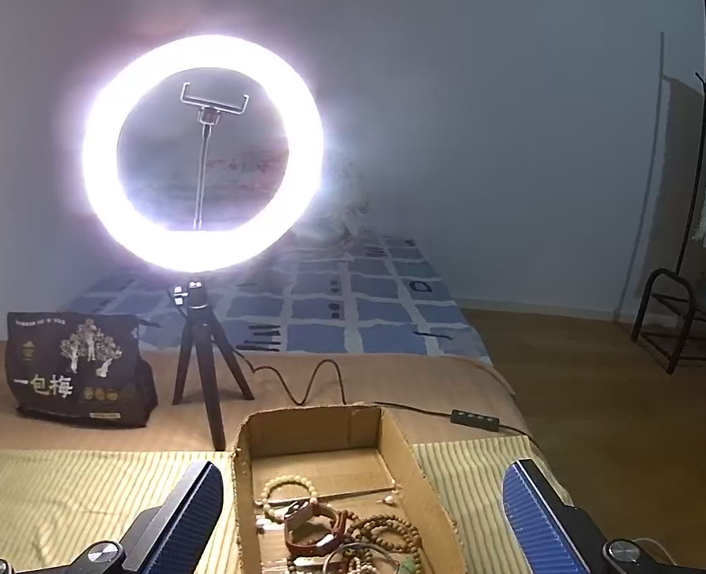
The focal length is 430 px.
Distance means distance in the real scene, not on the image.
* **range the spot at 681,509 to the spot at 211,89:** 125 cm
* **distance the spot at 97,343 to the spot at 594,246:** 197 cm
* **depth to the spot at 594,246:** 177 cm
* **lens-to-spot at 684,195 distance:** 166 cm
* **closest to lens, the spot at 302,49 or the spot at 681,509:** the spot at 681,509
